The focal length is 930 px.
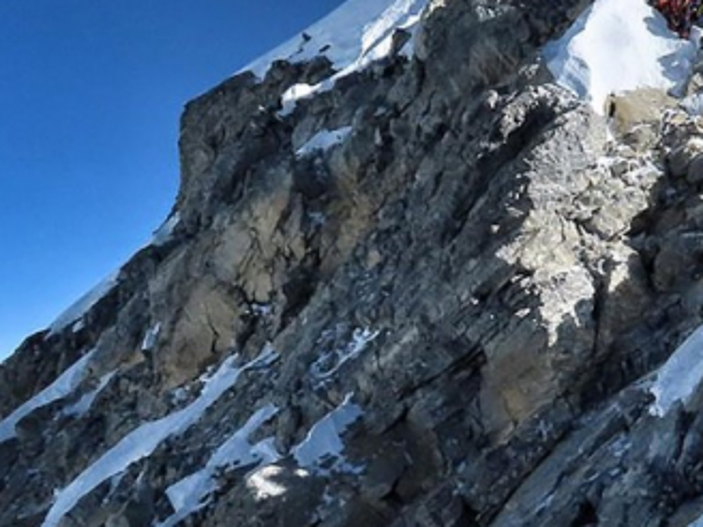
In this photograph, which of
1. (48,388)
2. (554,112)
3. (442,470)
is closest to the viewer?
(442,470)

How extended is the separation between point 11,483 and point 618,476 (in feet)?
100

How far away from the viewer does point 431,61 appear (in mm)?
31337

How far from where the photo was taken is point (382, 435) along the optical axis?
21695 mm

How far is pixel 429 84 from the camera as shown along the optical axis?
3106cm

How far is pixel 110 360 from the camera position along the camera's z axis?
39629 millimetres

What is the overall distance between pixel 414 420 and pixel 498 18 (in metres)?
14.7

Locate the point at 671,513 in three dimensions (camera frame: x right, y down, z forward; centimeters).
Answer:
(416, 326, 1152)

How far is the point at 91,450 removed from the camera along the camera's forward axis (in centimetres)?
3681

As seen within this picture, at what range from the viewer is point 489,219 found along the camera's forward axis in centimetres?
2232

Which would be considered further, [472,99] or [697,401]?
[472,99]

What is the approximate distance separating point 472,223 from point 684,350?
8.49 m

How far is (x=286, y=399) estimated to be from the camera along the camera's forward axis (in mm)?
25392

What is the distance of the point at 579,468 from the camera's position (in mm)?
15075

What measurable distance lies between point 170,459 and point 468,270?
11782 millimetres

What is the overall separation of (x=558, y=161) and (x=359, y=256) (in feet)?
27.2

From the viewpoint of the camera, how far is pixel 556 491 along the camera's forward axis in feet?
48.9

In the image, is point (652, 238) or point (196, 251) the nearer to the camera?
point (652, 238)

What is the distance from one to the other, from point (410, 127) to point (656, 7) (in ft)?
28.1

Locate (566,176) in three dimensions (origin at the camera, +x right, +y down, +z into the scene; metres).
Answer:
(5.18, -2.12, 22.10)

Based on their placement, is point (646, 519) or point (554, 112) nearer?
point (646, 519)

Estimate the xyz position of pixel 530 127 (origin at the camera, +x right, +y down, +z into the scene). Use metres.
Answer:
(4.82, -3.67, 24.88)

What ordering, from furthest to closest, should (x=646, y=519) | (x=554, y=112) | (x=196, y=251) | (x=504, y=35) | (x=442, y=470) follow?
1. (x=196, y=251)
2. (x=504, y=35)
3. (x=554, y=112)
4. (x=442, y=470)
5. (x=646, y=519)
